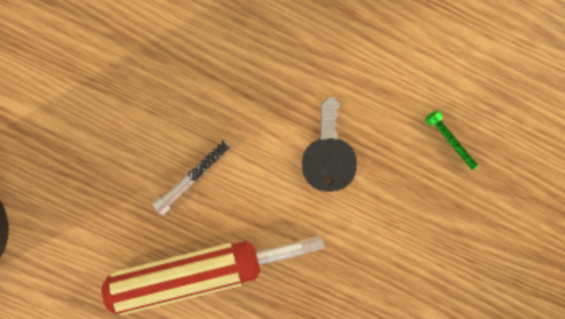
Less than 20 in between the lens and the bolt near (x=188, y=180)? yes
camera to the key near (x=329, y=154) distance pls 9.7 in
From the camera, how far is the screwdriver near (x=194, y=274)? 9.1 in
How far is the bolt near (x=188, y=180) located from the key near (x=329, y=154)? 2.6 in
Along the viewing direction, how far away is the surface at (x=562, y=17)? 10.1 in
